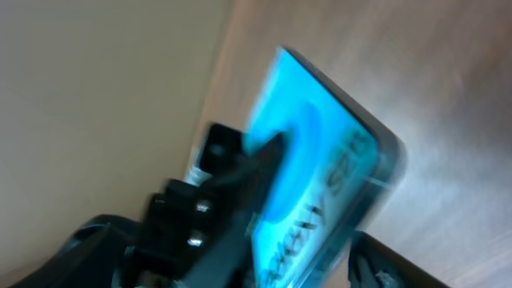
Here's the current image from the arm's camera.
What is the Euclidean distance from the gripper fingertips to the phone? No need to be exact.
approx 42 millimeters

